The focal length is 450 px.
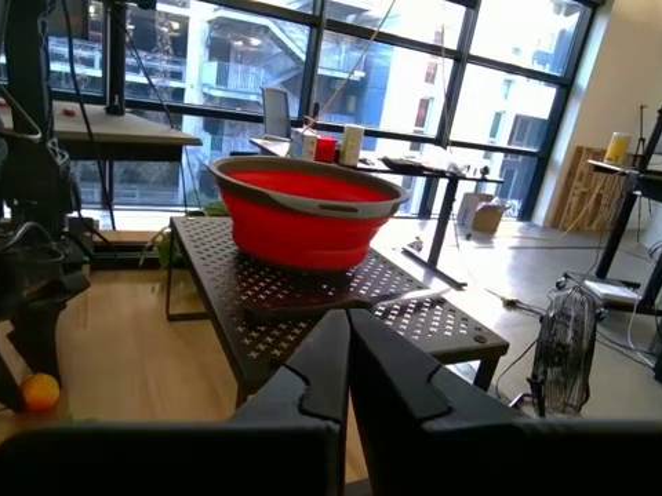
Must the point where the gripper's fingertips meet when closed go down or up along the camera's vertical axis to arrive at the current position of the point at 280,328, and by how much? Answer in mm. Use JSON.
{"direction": "down", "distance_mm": 39}

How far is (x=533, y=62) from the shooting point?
444.2 centimetres

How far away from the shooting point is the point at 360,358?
86mm

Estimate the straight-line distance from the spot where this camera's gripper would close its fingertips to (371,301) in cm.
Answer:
27.1

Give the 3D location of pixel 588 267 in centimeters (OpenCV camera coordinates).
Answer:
(225.2, 17.6, 402.7)

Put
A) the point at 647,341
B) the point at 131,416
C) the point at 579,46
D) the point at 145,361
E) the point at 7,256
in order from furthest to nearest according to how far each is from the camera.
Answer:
the point at 579,46 > the point at 647,341 > the point at 145,361 > the point at 131,416 > the point at 7,256

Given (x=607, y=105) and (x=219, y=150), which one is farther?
(x=607, y=105)

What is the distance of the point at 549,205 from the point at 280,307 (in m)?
5.256

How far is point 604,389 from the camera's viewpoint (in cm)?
222.3

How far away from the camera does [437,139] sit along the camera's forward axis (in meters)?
4.233

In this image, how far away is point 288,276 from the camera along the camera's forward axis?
40.4 cm

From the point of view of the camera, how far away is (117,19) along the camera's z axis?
1.329 m

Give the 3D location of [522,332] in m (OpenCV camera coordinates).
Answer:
(1.079, 0.481, 2.589)

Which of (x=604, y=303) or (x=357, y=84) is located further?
(x=357, y=84)

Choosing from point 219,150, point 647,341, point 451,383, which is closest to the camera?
point 451,383

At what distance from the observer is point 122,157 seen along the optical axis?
1015mm

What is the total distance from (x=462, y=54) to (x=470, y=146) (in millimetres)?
892

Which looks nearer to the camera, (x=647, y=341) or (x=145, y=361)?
(x=145, y=361)

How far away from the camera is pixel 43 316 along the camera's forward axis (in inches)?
15.93

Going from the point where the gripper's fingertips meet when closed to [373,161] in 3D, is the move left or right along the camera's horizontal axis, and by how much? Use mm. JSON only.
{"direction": "right", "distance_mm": 234}

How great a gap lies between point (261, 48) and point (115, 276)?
3.180 metres

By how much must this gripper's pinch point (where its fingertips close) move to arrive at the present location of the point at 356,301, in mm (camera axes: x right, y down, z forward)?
(15, 25, 259)

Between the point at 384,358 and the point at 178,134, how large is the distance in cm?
114.6

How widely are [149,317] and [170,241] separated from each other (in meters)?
0.130

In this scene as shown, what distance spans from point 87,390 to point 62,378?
1.30 inches

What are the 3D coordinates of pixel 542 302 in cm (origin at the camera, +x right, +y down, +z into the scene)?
(142.2, 36.8, 308.2)

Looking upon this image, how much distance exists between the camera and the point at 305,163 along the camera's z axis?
1.801ft
